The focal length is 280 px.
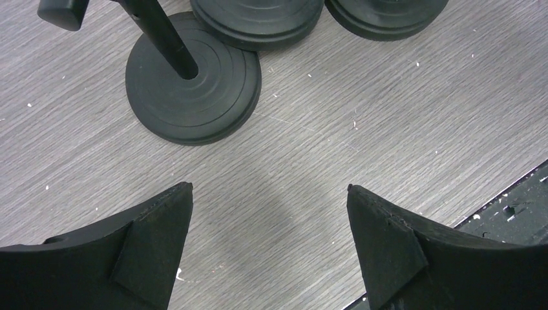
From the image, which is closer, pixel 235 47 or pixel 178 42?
pixel 178 42

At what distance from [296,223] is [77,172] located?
18.6cm

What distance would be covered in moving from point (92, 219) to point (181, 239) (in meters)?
0.14

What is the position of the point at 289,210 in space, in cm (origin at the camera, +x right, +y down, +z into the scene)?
(1.3, 4.4, 22.8)

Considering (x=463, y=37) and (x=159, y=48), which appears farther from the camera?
(x=463, y=37)

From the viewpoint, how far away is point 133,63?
22.2cm

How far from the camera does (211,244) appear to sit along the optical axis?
22.5 cm

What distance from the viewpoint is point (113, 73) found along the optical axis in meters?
0.24

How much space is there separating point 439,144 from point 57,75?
1.091 feet

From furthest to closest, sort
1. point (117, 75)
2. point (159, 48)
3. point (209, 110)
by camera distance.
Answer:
point (117, 75) → point (209, 110) → point (159, 48)

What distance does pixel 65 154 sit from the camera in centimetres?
23.2

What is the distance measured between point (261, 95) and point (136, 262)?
176 mm

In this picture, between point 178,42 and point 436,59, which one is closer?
point 178,42

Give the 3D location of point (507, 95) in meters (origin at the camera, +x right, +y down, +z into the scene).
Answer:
(0.202, -0.053, 0.238)

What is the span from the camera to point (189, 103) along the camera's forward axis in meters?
0.22

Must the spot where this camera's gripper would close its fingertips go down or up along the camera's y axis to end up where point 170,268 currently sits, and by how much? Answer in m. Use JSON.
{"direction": "down", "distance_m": 0.030}

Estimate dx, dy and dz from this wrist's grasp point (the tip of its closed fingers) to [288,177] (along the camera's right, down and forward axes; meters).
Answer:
(0.015, -0.001, 0.081)

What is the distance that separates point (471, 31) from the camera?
24.4 cm

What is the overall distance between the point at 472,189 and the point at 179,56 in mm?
250

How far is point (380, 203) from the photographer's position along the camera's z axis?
0.11 meters

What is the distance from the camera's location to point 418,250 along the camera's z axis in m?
0.08

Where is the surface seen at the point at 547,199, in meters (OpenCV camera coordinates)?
(0.225, 0.036, 0.228)

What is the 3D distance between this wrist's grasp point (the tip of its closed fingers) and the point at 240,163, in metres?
0.09

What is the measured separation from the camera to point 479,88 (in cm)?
23.9

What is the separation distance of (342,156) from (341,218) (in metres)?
0.05

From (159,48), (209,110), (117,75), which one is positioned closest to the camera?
(159,48)

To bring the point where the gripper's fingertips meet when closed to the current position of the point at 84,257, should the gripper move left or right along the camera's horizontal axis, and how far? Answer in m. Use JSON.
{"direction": "left", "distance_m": 0.041}
